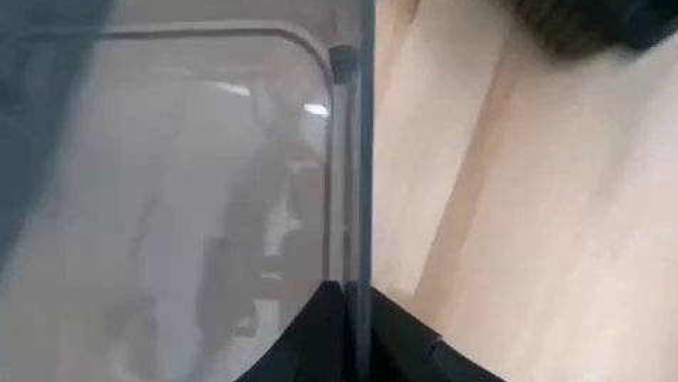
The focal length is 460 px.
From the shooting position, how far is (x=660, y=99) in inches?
8.87

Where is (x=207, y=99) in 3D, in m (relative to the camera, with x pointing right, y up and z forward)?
(-0.062, 0.043, 0.217)

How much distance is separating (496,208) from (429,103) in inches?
2.27

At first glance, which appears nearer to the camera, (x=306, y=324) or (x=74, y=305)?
(x=306, y=324)

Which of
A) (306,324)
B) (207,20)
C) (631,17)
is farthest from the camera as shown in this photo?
(207,20)

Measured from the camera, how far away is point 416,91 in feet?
0.732

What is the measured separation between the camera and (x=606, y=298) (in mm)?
213

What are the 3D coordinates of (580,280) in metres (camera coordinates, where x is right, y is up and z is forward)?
(0.109, -0.041, 0.214)

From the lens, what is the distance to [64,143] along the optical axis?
0.212m

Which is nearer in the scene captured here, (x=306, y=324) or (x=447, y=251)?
(x=306, y=324)

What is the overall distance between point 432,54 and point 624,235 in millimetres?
120

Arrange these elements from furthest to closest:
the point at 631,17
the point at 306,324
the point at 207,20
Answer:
the point at 207,20, the point at 631,17, the point at 306,324

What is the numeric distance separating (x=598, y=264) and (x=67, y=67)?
0.265 m

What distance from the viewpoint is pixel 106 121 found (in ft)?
0.702

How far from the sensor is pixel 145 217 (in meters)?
0.209

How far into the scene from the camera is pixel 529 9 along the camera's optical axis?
22.6 cm

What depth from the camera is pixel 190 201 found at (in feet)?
0.690

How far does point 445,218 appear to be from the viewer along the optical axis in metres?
0.216

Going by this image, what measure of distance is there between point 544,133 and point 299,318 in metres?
0.180

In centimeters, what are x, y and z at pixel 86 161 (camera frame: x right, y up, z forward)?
(-12.0, 1.4, 21.2)

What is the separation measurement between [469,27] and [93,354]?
23.2 centimetres

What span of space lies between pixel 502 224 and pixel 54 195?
0.210 meters

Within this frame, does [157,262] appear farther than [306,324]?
Yes
